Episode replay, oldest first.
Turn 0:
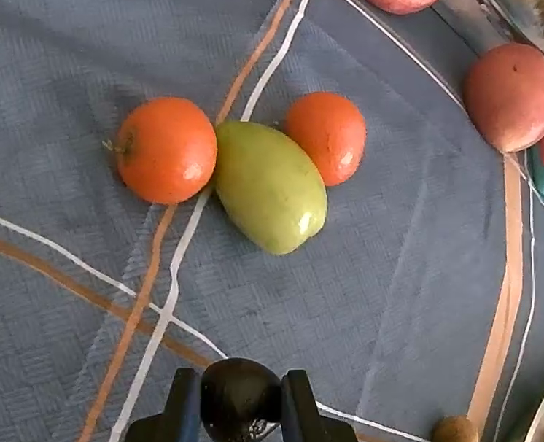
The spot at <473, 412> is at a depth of 0.23 meters.
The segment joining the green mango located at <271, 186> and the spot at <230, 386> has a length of 0.07 meters.
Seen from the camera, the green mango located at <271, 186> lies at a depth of 0.15 meters.
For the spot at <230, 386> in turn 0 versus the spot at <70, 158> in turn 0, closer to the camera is the spot at <230, 386> in turn 0.
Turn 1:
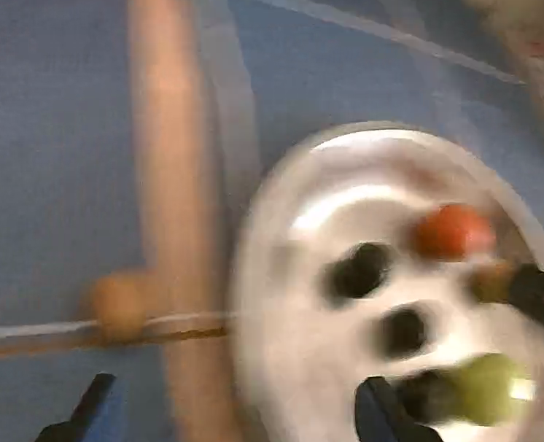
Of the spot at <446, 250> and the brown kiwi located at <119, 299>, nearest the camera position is the brown kiwi located at <119, 299>.
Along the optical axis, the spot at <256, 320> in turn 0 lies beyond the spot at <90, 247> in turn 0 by 0.03 meters.
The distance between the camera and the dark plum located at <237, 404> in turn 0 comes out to 0.12 meters.
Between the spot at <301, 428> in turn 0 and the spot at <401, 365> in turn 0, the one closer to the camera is the spot at <301, 428> in turn 0.
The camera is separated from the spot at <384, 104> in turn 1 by 0.30 meters.
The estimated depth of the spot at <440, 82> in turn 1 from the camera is 0.36 meters.
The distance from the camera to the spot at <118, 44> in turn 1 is 0.22 meters.
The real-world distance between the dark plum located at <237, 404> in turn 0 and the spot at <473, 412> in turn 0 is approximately 0.19 meters.
